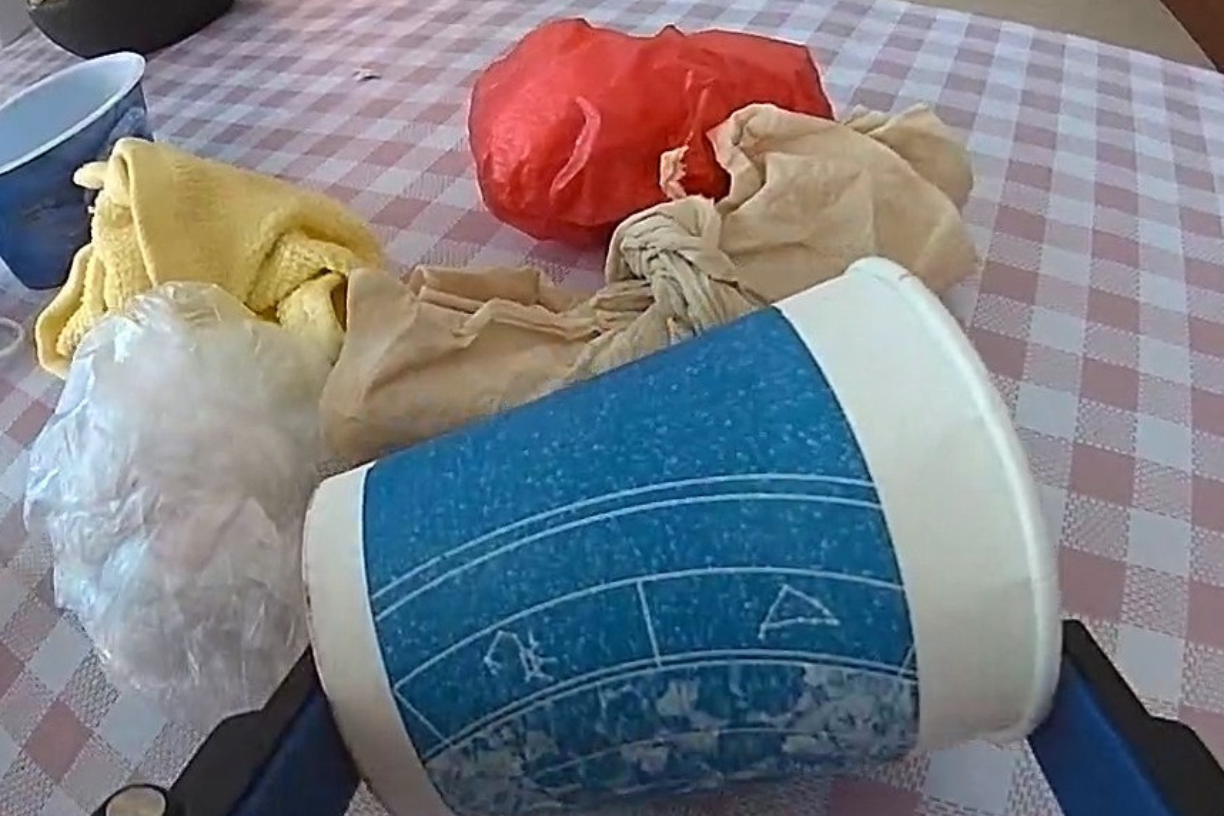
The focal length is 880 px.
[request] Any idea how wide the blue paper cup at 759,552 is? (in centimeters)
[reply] 5.4 centimeters.
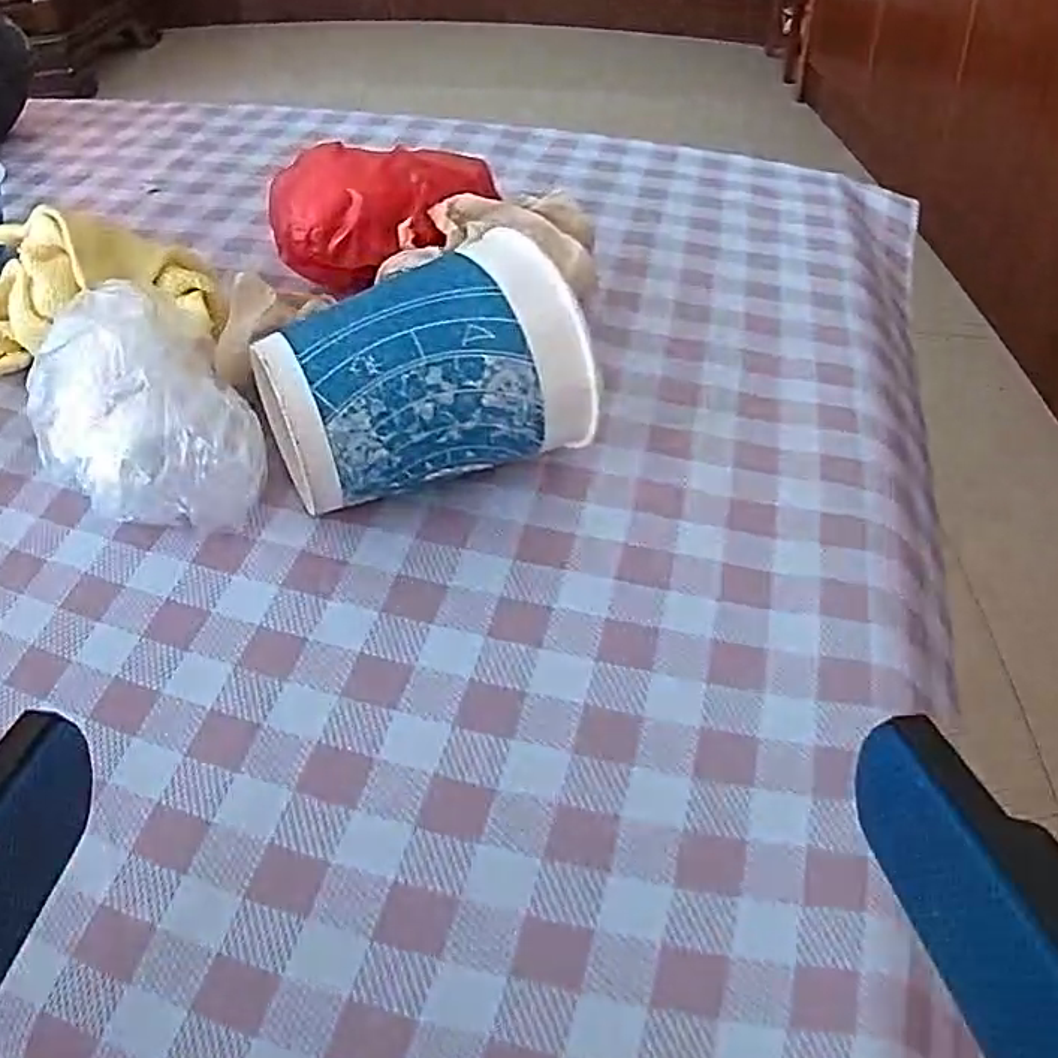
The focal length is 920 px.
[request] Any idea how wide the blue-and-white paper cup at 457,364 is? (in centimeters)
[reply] 6.0 centimeters.
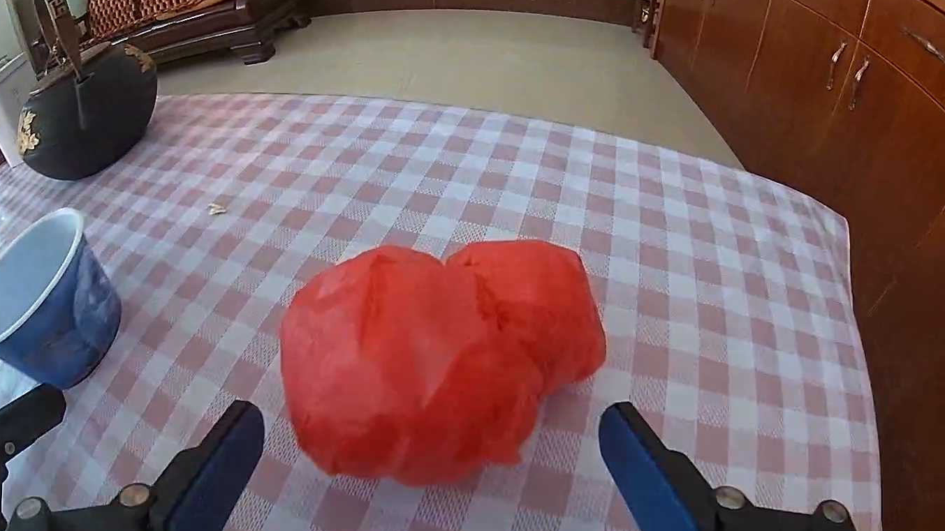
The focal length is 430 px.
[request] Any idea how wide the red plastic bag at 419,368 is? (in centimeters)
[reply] 5.6 centimeters.
